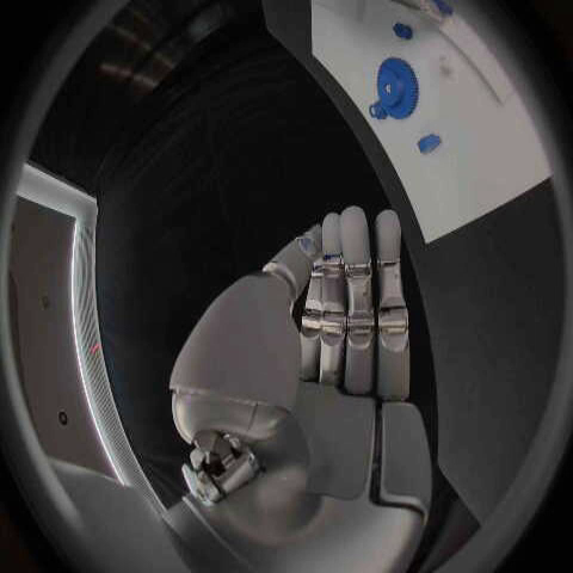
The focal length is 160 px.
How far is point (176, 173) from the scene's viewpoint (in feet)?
2.173
